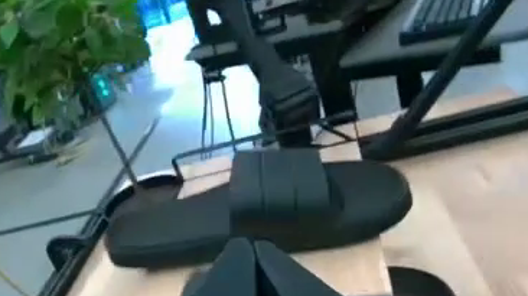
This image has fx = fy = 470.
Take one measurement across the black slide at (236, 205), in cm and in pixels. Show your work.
Physical size ≈ 26.9 cm
Edge pixels: (112, 221), (407, 185)
Size in the image = √((407 - 112)² + (221 - 185)²) = 297 px
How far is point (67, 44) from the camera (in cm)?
52.5
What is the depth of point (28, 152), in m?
4.327
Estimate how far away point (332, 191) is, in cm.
37.0
